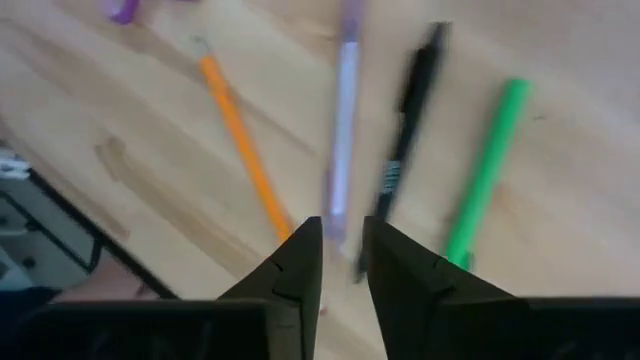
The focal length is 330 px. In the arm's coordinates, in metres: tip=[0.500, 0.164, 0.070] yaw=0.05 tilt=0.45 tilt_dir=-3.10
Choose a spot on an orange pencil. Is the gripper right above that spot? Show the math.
Orange pencil: at (218, 88)
Where the gripper would land: (398, 176)
Offset right in the picture ≈ -0.128 m
Offset up in the picture ≈ 0.036 m
Picture right, in the arm's axes = (cos(yaw), sin(yaw)) = (cos(0.05), sin(0.05)) = (0.999, 0.050)
Picture up, in the arm's axes = (-sin(yaw), cos(yaw)) = (-0.050, 0.999)
Move = offset right · picture right + offset up · picture up = -0.128 · (0.999, 0.050) + 0.036 · (-0.050, 0.999) = (-0.130, 0.030) m
Goal = tip + move = (0.500, 0.164) + (-0.130, 0.030) = (0.370, 0.194) m
Distance to move = √((-0.130)² + 0.030²) = 0.133 m
Lined up (within 0.02 m)? 0.133 ≥ 0.02, so no
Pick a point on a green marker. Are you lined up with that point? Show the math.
Green marker: at (490, 163)
Where the gripper would land: (398, 176)
Offset right in the picture ≈ 0.041 m
Offset up in the picture ≈ 0.011 m
Picture right, in the arm's axes = (cos(yaw), sin(yaw)) = (cos(0.05), sin(0.05)) = (0.999, 0.050)
Picture up, in the arm's axes = (-sin(yaw), cos(yaw)) = (-0.050, 0.999)
Move = offset right · picture right + offset up · picture up = 0.041 · (0.999, 0.050) + 0.011 · (-0.050, 0.999) = (0.040, 0.013) m
Goal = tip + move = (0.500, 0.164) + (0.040, 0.013) = (0.540, 0.177) m
Distance to move = √(0.040² + 0.013²) = 0.042 m
Lined up (within 0.02 m)? 0.042 ≥ 0.02, so no
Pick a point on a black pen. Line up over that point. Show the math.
Black pen: at (427, 58)
Where the gripper would land: (398, 176)
Offset right in the picture ≈ 0.008 m
Offset up in the picture ≈ 0.056 m
Picture right, in the arm's axes = (cos(yaw), sin(yaw)) = (cos(0.05), sin(0.05)) = (0.999, 0.050)
Picture up, in the arm's axes = (-sin(yaw), cos(yaw)) = (-0.050, 0.999)
Move = offset right · picture right + offset up · picture up = 0.008 · (0.999, 0.050) + 0.056 · (-0.050, 0.999) = (0.005, 0.056) m
Goal = tip + move = (0.500, 0.164) + (0.005, 0.056) = (0.505, 0.220) m
Distance to move = √(0.005² + 0.056²) = 0.056 m
Lined up to begin with (within 0.02 m)? 0.056 ≥ 0.02, so no
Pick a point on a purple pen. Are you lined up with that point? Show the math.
Purple pen: at (334, 221)
Where the gripper would land: (398, 176)
Offset right in the picture ≈ -0.041 m
Offset up in the picture ≈ -0.042 m
Picture right, in the arm's axes = (cos(yaw), sin(yaw)) = (cos(0.05), sin(0.05)) = (0.999, 0.050)
Picture up, in the arm's axes = (-sin(yaw), cos(yaw)) = (-0.050, 0.999)
Move = offset right · picture right + offset up · picture up = -0.041 · (0.999, 0.050) + (-0.042) · (-0.050, 0.999) = (-0.039, -0.044) m
Goal = tip + move = (0.500, 0.164) + (-0.039, -0.044) = (0.461, 0.120) m
Distance to move = √((-0.039)² + (-0.044)²) = 0.059 m
Lined up (within 0.02 m)? 0.059 ≥ 0.02, so no
